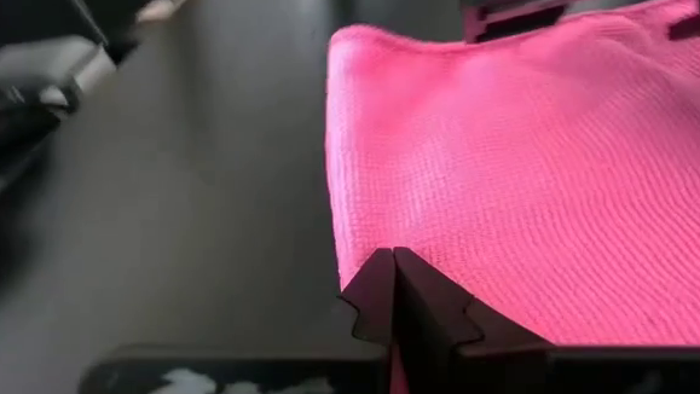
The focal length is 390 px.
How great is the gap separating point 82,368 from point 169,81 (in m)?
0.140

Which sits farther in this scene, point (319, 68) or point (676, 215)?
point (319, 68)

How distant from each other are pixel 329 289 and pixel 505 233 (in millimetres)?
53

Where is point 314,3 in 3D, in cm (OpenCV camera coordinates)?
(-2.0, -10.9, 22.0)

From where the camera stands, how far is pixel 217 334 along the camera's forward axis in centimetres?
11.8

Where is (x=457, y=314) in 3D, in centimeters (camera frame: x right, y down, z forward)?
(1.8, 2.0, 6.7)

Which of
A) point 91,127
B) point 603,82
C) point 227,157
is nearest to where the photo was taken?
point 603,82

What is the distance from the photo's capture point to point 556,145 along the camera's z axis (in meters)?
0.123

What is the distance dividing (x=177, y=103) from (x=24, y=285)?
98mm

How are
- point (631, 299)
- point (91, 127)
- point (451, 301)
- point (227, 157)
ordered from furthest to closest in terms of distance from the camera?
point (91, 127)
point (227, 157)
point (631, 299)
point (451, 301)

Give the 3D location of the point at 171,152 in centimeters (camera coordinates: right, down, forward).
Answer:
(-7.8, -1.9, 17.1)

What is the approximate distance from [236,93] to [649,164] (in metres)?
0.163

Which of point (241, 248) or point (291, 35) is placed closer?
point (241, 248)

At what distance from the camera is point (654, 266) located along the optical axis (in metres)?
0.096

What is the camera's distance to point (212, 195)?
151 mm

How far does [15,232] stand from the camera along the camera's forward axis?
0.163 meters

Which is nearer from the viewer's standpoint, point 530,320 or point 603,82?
point 530,320

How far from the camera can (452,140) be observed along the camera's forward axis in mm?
133

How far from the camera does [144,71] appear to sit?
0.705 feet

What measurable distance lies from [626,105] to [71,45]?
72.3cm

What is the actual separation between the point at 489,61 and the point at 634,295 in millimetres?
98

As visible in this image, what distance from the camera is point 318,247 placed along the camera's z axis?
0.417 feet

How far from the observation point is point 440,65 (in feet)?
0.519
